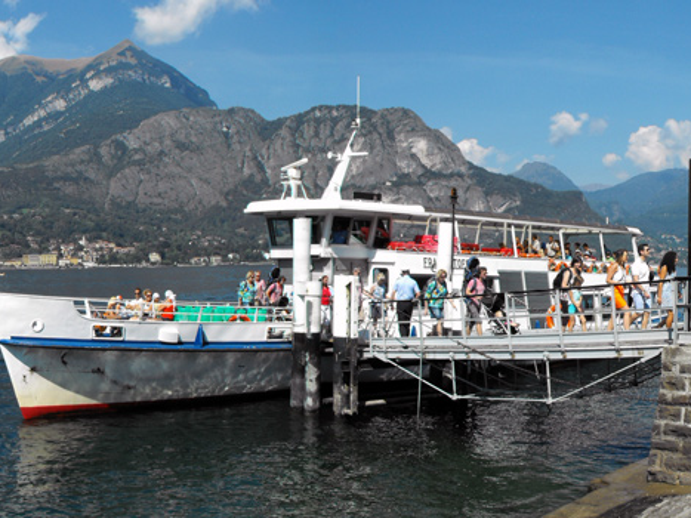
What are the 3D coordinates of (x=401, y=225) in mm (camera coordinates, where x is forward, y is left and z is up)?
(23767, -1477, 872)

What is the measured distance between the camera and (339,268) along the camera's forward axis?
21.8 m

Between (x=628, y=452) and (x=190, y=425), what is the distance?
8.67 m

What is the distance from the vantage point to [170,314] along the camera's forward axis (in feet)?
65.6

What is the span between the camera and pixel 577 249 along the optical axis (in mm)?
23824

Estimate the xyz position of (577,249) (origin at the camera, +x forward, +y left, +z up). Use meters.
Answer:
(23.82, -6.16, 0.26)

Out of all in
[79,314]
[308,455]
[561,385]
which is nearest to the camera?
[308,455]

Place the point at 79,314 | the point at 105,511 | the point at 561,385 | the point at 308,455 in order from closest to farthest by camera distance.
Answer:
1. the point at 105,511
2. the point at 308,455
3. the point at 79,314
4. the point at 561,385

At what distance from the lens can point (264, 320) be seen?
2108cm

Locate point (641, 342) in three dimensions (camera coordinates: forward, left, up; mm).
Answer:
(13341, -4413, -1247)

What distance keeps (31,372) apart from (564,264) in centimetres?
1102

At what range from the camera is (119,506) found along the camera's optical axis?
1356 cm

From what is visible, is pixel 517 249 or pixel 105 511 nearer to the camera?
pixel 105 511

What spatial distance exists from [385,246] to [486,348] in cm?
657

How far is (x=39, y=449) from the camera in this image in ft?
56.8

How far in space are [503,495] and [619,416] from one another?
698cm

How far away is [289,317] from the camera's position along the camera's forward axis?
831 inches

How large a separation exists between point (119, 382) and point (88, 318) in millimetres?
1571

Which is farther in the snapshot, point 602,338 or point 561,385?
point 561,385

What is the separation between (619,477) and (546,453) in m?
3.79

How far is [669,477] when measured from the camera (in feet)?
35.5

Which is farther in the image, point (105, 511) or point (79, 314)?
point (79, 314)

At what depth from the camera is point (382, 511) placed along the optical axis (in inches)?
510
